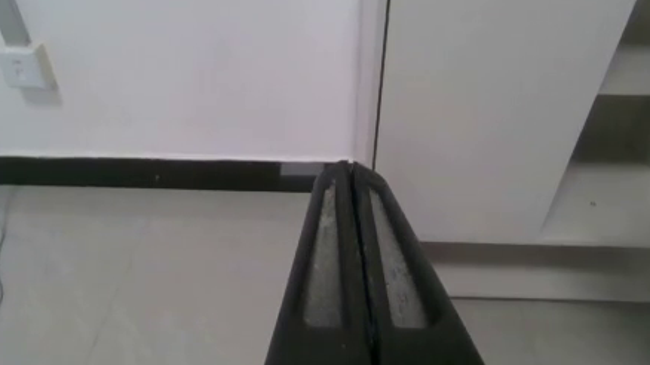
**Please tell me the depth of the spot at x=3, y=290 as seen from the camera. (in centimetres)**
The depth is 65.4 cm.

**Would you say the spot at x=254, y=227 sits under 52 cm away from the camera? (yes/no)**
No.

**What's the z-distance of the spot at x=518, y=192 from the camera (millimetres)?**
It's about 534 mm away.

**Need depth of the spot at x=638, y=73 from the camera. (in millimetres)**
I'd say 542 mm.

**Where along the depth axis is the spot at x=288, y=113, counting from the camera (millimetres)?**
That's 725 mm.

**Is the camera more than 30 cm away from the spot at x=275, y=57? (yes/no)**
Yes.

